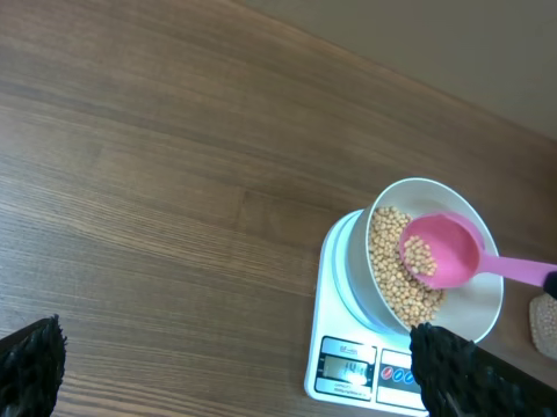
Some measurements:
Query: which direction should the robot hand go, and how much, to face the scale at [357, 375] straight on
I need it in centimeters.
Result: 11.5 to the right and 25.3 down
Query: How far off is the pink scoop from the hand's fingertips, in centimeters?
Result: 33.6
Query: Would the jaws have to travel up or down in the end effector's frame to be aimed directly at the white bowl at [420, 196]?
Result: down
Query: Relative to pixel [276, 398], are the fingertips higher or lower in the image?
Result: higher
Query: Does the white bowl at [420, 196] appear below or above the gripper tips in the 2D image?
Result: above
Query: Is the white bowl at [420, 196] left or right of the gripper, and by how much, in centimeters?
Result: 19.0 to the right
